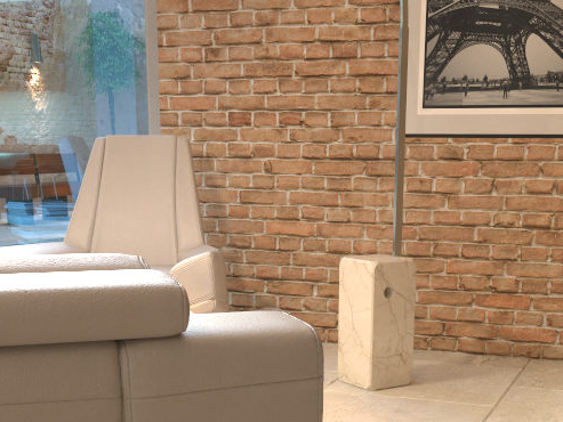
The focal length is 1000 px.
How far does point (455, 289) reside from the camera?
467 cm

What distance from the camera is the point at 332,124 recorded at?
15.9 ft

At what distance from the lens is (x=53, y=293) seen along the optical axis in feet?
5.28

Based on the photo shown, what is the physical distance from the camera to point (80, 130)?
18.0 feet

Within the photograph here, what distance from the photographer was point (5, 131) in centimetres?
565

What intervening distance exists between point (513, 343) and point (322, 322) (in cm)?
94

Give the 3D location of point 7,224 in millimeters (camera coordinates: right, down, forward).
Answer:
(-1530, 82, 5695)

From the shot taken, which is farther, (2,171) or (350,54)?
(2,171)

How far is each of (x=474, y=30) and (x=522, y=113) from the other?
0.41m

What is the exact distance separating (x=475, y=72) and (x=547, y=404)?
5.18 feet

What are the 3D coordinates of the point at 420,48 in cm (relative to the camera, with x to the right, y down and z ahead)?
(62, -70, 466)

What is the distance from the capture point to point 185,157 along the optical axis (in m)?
4.83

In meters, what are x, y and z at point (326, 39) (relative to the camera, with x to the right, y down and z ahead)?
(0.21, -0.77, 4.85)

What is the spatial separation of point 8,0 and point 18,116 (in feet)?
1.91

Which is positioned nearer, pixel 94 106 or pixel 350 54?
pixel 350 54

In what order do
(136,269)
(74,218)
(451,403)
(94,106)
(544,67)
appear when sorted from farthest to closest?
(94,106) > (74,218) > (544,67) > (451,403) > (136,269)

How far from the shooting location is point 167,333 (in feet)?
5.48

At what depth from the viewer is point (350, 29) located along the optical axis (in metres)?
4.80

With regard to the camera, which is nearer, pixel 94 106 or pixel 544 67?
pixel 544 67

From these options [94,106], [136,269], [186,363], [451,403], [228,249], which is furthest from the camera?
[94,106]

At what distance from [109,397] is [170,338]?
145 mm

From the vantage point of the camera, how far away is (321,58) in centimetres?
486

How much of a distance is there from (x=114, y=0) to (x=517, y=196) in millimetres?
2272
